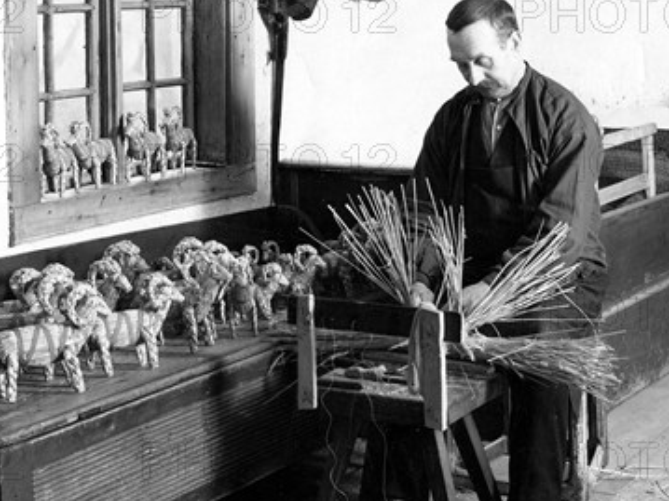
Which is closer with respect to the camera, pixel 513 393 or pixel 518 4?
pixel 513 393

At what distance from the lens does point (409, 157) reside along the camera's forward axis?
8.12 m

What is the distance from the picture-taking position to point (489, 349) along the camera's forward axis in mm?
5315

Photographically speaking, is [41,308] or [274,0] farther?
[274,0]

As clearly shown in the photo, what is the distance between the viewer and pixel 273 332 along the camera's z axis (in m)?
5.79

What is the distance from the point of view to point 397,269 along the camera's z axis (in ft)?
18.5

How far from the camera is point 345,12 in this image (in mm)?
7553

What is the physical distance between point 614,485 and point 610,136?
1.73m

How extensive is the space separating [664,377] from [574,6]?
2332mm

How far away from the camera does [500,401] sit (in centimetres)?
620

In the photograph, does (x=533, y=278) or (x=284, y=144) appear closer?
(x=533, y=278)

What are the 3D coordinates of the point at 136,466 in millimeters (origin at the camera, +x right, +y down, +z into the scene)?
(-582, 637, 5026)

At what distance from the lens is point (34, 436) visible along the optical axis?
4586 millimetres

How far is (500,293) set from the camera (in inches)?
210

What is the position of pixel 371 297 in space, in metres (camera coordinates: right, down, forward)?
(0.13, 0.16, 5.94)

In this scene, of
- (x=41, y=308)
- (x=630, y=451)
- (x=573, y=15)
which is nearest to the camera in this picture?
(x=41, y=308)

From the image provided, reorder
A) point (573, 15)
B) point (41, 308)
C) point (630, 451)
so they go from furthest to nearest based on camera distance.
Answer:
point (573, 15) → point (630, 451) → point (41, 308)

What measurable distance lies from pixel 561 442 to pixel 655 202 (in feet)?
8.51

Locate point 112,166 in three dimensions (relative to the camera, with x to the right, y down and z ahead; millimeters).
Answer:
(-807, -305, 6192)

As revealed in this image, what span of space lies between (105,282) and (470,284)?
121 centimetres

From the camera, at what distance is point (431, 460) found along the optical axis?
5.11 metres

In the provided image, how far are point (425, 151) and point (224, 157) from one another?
4.03 feet

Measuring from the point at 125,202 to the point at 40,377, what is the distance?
49.7 inches
